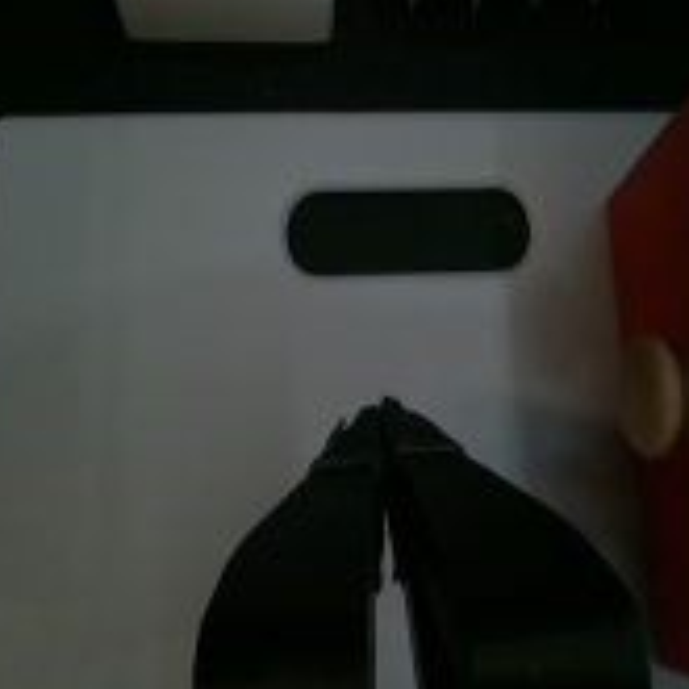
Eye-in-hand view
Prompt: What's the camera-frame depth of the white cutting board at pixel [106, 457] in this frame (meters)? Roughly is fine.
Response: roughly 0.21 m

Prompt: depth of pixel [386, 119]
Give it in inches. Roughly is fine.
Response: roughly 9 in

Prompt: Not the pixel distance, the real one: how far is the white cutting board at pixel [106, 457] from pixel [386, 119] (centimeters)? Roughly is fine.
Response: roughly 13 cm

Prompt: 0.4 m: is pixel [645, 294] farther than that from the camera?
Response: no

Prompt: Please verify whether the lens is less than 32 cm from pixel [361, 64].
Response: yes

